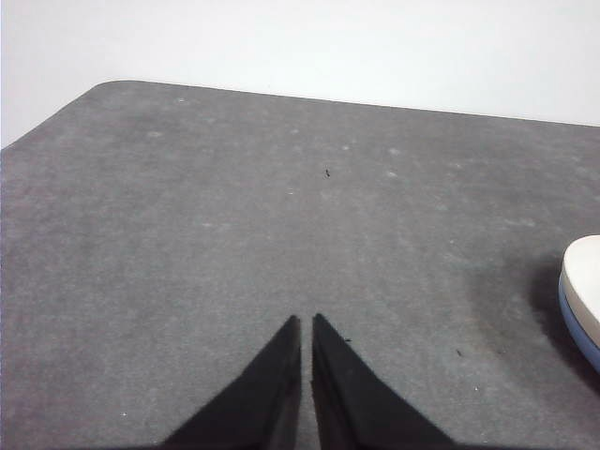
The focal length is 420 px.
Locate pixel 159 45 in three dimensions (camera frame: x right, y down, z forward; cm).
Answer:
(-22.7, -27.8, 66.1)

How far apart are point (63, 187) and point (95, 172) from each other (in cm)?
3.7

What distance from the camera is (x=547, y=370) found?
0.275 m

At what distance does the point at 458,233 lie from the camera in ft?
1.330

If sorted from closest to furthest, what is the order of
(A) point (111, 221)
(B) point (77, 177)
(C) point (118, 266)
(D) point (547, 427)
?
(D) point (547, 427) < (C) point (118, 266) < (A) point (111, 221) < (B) point (77, 177)

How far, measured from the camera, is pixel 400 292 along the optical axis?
324 mm

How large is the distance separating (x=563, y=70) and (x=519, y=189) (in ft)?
1.114

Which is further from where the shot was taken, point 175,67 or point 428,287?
point 175,67

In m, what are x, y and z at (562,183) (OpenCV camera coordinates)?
(0.317, -0.052, 0.532)

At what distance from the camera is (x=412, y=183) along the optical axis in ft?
1.599

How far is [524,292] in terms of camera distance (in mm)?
339

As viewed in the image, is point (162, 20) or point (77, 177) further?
point (162, 20)

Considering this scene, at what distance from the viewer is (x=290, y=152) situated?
525mm

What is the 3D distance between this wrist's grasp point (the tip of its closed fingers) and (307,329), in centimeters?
16.5

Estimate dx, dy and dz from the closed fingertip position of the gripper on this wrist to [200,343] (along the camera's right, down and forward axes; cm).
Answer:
(-6.7, 4.4, 14.1)

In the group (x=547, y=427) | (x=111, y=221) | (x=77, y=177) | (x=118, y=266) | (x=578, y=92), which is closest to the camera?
(x=547, y=427)

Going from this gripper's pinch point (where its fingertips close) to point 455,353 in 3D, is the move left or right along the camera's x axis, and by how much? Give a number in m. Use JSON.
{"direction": "right", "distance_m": 0.095}

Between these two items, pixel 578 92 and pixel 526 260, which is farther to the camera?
pixel 578 92

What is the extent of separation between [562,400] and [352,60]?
57.2 centimetres

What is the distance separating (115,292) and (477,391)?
0.794 ft

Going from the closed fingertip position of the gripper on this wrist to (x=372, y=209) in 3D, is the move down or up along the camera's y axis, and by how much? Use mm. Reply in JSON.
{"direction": "up", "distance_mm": 46}

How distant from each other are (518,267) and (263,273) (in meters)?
0.219

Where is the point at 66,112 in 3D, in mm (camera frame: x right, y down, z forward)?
(-312, -146, 555)

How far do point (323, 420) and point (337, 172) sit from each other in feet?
1.340

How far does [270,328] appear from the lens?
28.0 cm

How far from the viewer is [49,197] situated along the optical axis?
384 mm

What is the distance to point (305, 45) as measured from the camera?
66.9 centimetres
